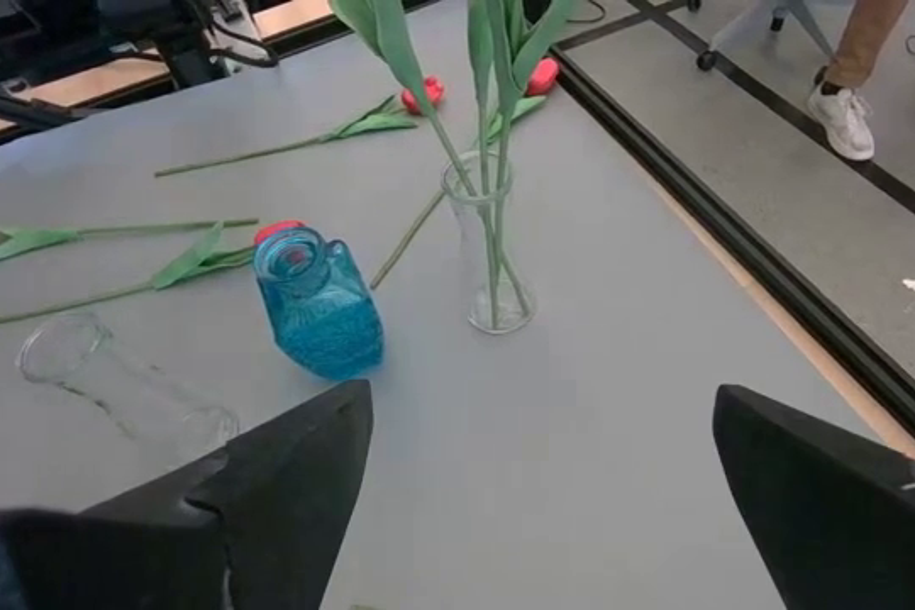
Which way should the end effector shift to line up with the blue vase at pixel (319, 305), left or right?

left

Along the line the hand is pointing, how far ahead of the fingertips does the blue vase at pixel (319, 305) lie (cm)?

22.7

